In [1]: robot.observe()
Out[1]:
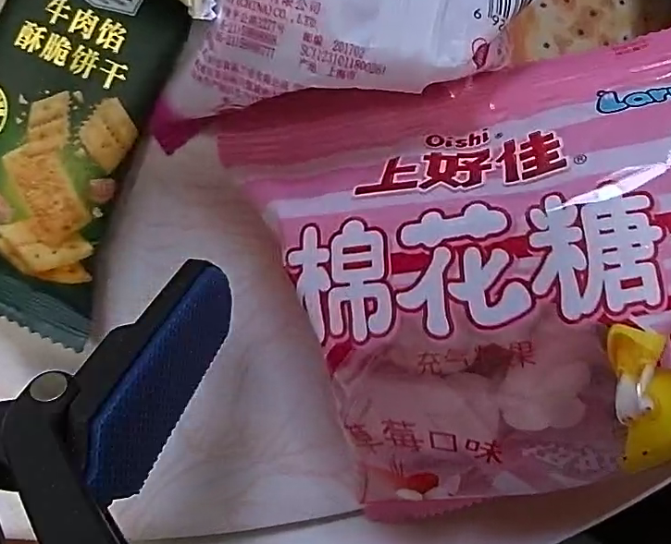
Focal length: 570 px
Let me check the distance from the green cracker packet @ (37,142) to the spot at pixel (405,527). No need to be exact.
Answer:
In the real scene, the green cracker packet @ (37,142) and the spot at pixel (405,527) are separated by 0.14 meters, point to point.
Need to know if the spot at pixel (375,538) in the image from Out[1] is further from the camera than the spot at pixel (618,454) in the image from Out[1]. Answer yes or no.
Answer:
yes
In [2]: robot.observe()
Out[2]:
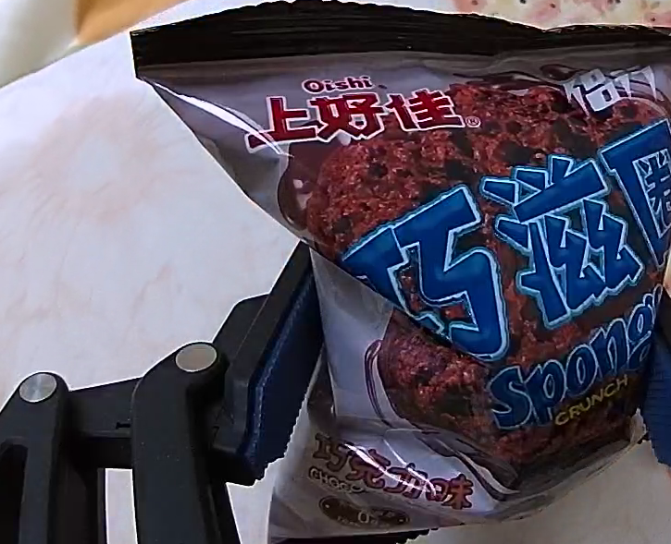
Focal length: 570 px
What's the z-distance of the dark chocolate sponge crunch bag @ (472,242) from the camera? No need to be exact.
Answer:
The dark chocolate sponge crunch bag @ (472,242) has a depth from the camera of 0.08 meters.
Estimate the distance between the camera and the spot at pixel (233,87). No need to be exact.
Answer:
The camera sees the spot at pixel (233,87) at a depth of 0.09 meters.
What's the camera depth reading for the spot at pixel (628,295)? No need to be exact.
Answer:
The z-distance from the camera to the spot at pixel (628,295) is 0.09 meters.
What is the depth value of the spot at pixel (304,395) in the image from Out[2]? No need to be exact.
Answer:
Relative to the camera, the spot at pixel (304,395) in the image from Out[2] sits at a depth of 0.10 meters.
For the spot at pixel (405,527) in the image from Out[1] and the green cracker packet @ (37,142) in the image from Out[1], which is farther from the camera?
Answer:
For the spot at pixel (405,527) in the image from Out[1] versus the green cracker packet @ (37,142) in the image from Out[1], the deeper object is the spot at pixel (405,527) in the image from Out[1].
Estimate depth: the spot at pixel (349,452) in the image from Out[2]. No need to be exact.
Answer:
The spot at pixel (349,452) in the image from Out[2] sits 0.11 meters from the camera.
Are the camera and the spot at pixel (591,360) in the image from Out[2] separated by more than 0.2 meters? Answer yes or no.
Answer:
no
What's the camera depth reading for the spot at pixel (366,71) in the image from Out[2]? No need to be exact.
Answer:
Seen from the camera, the spot at pixel (366,71) in the image from Out[2] lies at a depth of 0.09 meters.
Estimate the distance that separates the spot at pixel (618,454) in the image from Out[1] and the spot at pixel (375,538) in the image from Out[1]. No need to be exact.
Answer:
The distance from the spot at pixel (618,454) in the image from Out[1] to the spot at pixel (375,538) in the image from Out[1] is 0.08 meters.
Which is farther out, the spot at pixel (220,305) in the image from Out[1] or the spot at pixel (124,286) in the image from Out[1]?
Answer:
From the camera's viewpoint, the farther of the spot at pixel (220,305) in the image from Out[1] and the spot at pixel (124,286) in the image from Out[1] is the spot at pixel (124,286) in the image from Out[1].
